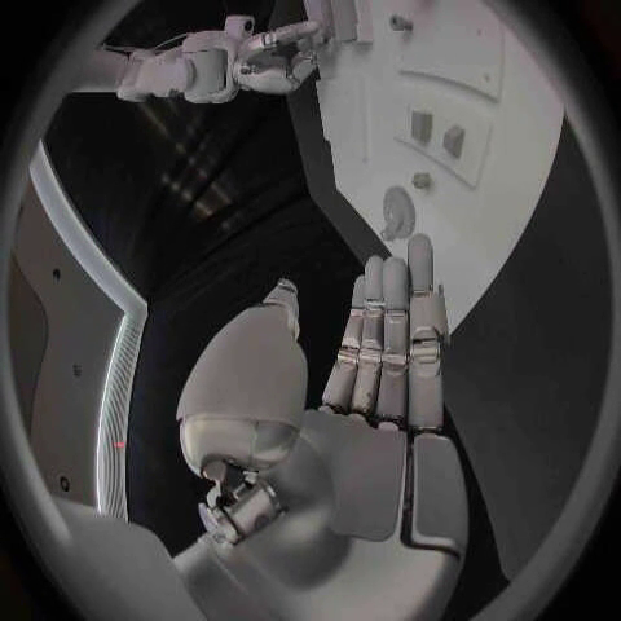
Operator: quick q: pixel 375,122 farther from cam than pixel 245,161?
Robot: no
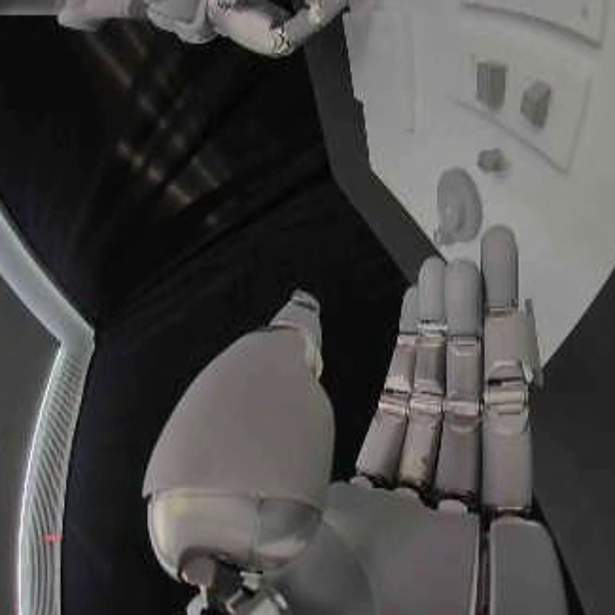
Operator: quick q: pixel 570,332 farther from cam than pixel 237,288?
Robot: no
